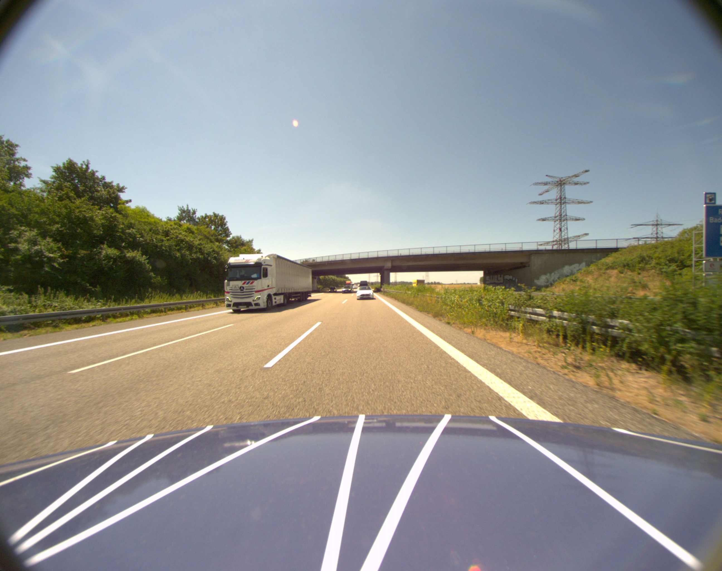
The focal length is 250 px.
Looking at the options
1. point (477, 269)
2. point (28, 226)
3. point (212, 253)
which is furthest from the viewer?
point (477, 269)

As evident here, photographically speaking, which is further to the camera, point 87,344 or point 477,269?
point 477,269

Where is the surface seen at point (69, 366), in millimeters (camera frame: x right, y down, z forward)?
(-6763, 1793, 5857)

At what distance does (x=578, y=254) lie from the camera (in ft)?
121

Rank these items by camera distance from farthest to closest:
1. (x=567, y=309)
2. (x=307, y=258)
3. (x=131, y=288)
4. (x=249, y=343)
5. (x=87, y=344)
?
(x=307, y=258) > (x=131, y=288) > (x=87, y=344) > (x=249, y=343) > (x=567, y=309)

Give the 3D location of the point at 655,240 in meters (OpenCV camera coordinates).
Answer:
(39.21, -6.37, 33.93)

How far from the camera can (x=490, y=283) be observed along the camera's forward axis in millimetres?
51785

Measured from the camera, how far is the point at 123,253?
18211mm

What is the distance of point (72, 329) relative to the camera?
11.7 m

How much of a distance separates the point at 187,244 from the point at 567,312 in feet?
101

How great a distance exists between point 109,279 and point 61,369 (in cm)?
1638

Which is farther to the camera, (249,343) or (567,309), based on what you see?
(249,343)

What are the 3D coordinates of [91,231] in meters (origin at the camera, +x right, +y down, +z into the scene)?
(-17.80, -3.75, 16.67)

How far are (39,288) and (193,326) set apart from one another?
11.3m

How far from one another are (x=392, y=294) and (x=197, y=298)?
20.3m

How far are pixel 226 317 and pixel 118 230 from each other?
13.5m

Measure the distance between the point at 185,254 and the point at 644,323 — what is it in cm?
3027

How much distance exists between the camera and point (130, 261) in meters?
19.2

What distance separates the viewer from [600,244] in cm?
3597

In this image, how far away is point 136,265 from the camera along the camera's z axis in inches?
755

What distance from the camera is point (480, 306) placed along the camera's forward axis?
954cm

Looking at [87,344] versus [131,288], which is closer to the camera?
[87,344]

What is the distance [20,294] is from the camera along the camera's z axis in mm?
12552
